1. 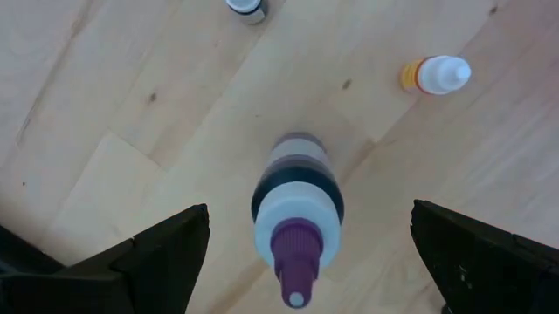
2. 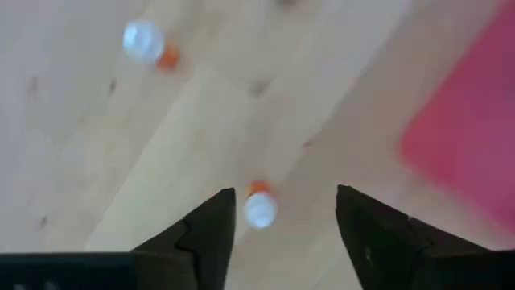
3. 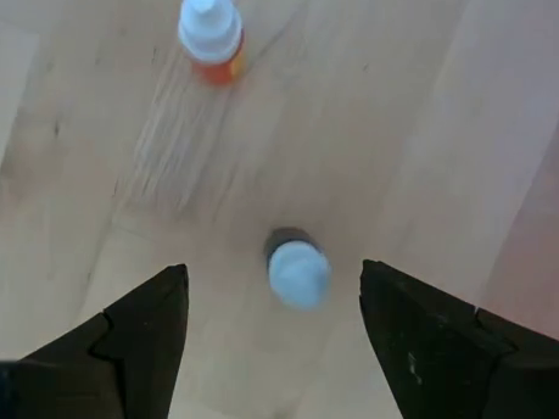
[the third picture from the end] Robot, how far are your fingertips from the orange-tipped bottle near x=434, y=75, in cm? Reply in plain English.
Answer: Approximately 8.1 cm.
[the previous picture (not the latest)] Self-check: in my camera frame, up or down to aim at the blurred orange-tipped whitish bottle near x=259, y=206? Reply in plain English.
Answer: Camera frame says down.
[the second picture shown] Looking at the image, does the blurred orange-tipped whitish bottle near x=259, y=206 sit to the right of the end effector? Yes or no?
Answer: no
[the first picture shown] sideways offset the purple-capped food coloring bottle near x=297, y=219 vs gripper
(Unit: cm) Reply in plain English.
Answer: Should be 0.6 cm left.
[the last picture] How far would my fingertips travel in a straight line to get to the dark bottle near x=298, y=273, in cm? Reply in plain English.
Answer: 0.8 cm from the fingertips.
